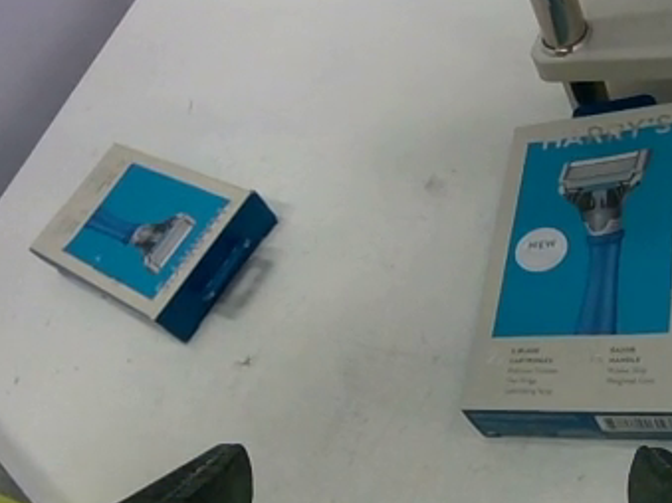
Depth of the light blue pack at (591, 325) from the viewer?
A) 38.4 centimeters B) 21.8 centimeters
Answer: A
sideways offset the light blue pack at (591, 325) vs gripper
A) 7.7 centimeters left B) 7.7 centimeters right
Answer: B
